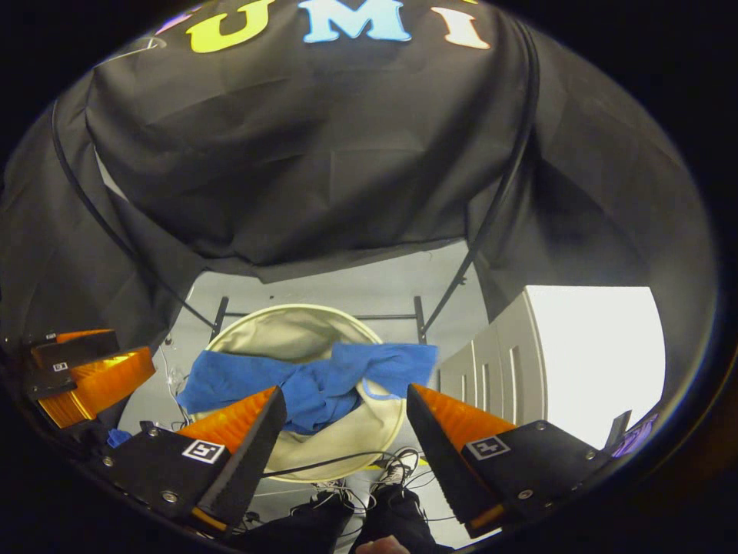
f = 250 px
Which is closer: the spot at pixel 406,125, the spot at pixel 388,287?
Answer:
The spot at pixel 406,125.
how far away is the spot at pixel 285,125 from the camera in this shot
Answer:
566 millimetres.
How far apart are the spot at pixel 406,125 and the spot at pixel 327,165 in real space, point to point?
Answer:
301 millimetres.
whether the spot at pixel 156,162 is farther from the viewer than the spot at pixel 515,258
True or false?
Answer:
False.
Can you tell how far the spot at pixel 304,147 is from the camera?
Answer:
635 millimetres.
